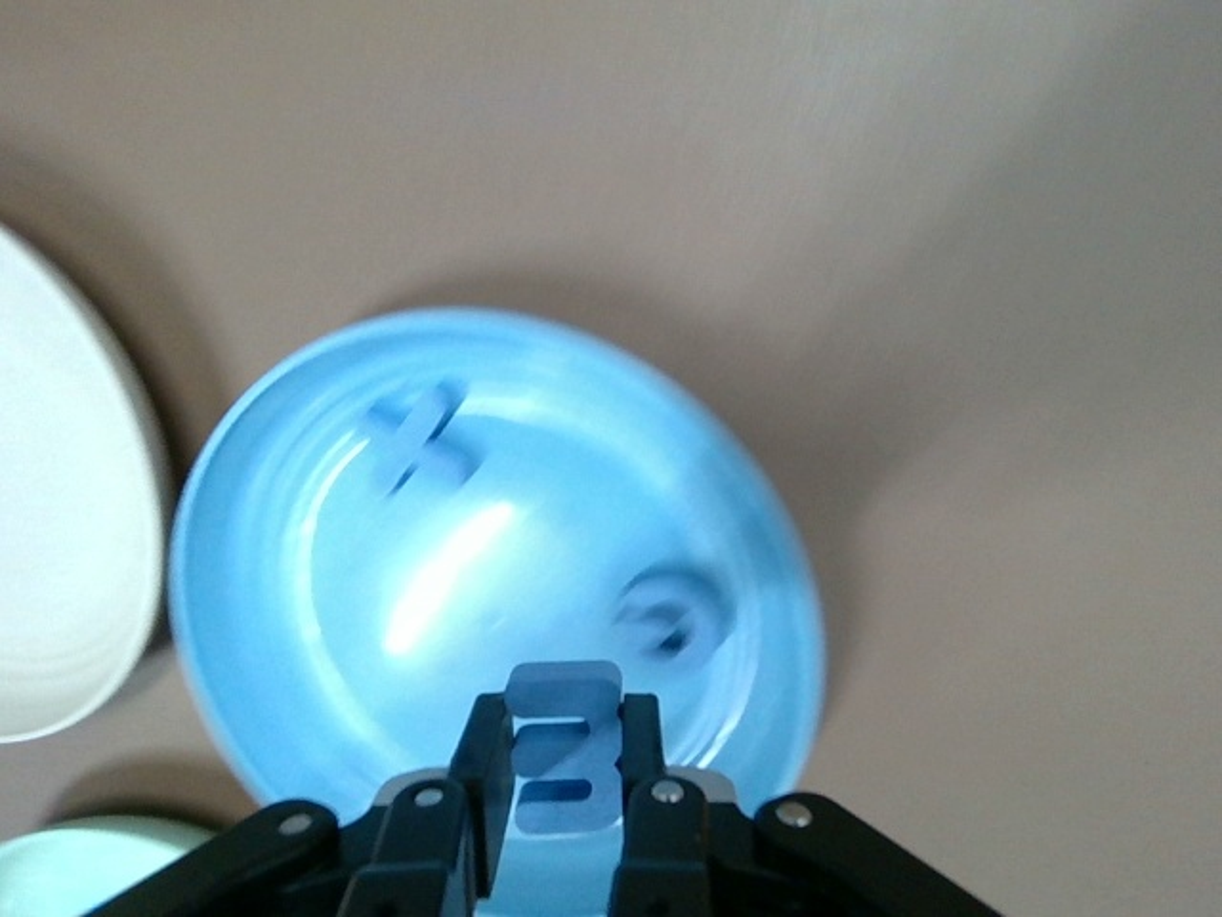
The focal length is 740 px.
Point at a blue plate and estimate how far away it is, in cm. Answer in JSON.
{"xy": [455, 495], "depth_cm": 22.8}
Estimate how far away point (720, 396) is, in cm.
21.3
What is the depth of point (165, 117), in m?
0.224
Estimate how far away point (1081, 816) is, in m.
0.225
